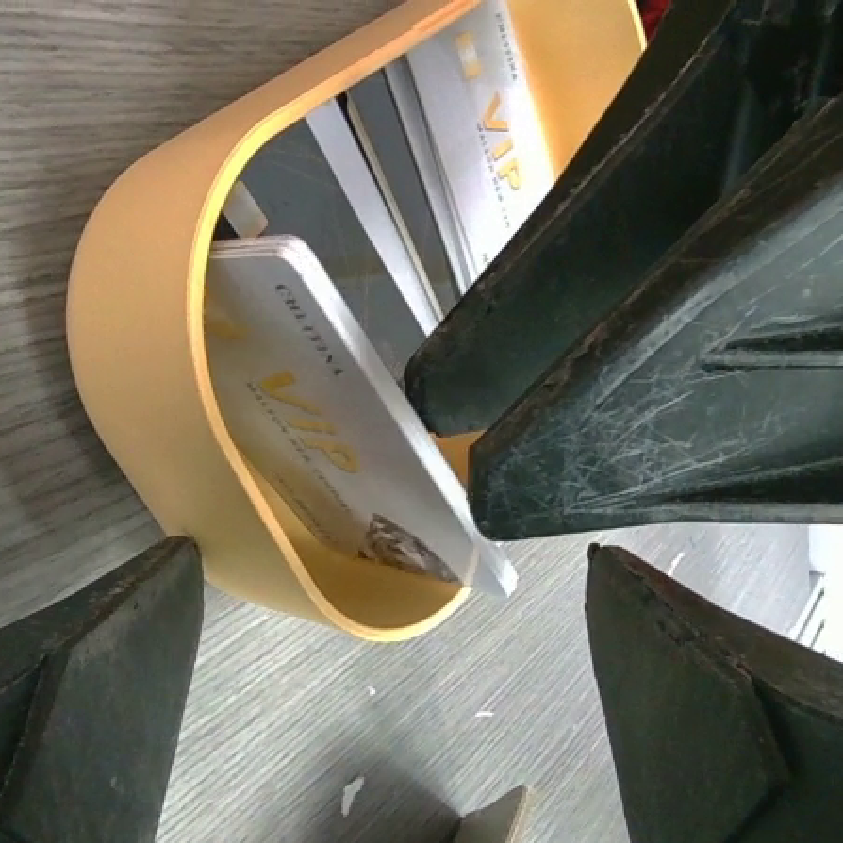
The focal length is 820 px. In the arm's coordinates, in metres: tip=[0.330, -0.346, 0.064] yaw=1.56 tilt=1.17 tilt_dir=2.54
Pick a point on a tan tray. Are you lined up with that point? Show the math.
Tan tray: at (136, 287)
Where the gripper would land if lowered vertically: (224, 539)
Gap right in the image ≈ -0.045 m
Gap up in the image ≈ 0.044 m
Image right, in the arm's axes = (cos(yaw), sin(yaw)) = (cos(1.56), sin(1.56)) = (0.011, 1.000)
Image up, in the arm's axes = (-sin(yaw), cos(yaw)) = (-1.000, 0.011)
Move = gap right × image right + gap up × image up = -0.045 × (0.011, 1.000) + 0.044 × (-1.000, 0.011) = (-0.044, -0.045) m
Goal = tip + move = (0.330, -0.346) + (-0.044, -0.045) = (0.286, -0.391) m
Distance to move = √((-0.044)² + (-0.045)²) = 0.063 m
Lined up (within 0.02 m)? 0.063 ≥ 0.02, so no
